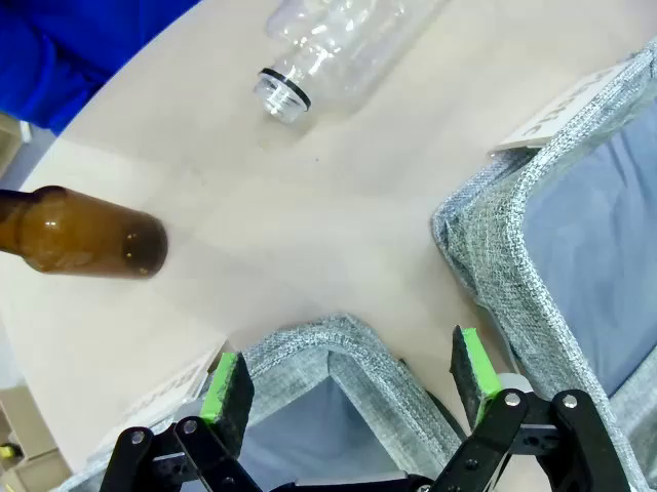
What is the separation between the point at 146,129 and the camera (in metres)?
0.291

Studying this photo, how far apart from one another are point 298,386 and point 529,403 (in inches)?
7.04

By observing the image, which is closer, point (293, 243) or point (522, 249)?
point (522, 249)

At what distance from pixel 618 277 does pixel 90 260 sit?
1.186ft

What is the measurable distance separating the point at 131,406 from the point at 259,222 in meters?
0.190

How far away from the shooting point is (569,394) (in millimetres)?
86

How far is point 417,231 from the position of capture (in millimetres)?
248

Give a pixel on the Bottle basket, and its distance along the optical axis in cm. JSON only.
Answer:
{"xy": [309, 343], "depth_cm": 17.9}

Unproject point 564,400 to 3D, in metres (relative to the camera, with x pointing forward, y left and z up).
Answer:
(0.084, -0.066, -0.042)

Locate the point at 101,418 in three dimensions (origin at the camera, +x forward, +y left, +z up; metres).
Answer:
(0.271, 0.209, -0.154)

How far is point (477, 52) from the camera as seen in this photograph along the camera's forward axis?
0.253 metres

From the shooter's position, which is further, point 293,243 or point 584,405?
point 293,243

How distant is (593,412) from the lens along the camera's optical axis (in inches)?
3.00

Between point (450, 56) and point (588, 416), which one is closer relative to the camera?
point (588, 416)

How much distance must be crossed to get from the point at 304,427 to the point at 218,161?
210mm

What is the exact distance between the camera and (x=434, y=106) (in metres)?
0.254

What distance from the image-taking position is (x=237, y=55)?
28.5 centimetres

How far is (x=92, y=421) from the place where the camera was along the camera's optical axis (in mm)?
273

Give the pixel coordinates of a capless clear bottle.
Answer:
[344, 46]
